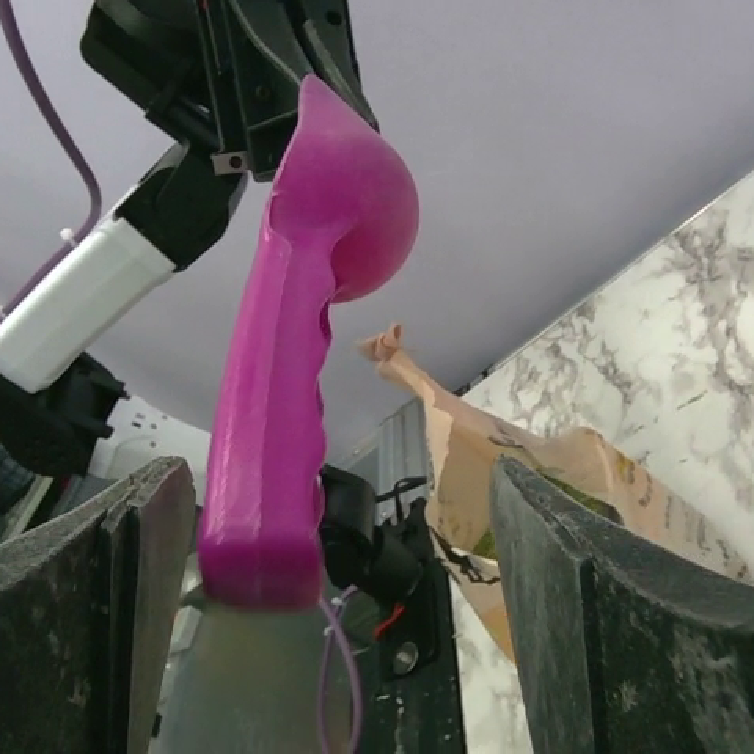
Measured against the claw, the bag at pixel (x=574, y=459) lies right.
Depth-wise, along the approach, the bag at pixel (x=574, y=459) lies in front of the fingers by 10 cm.
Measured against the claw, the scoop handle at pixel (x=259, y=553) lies left.
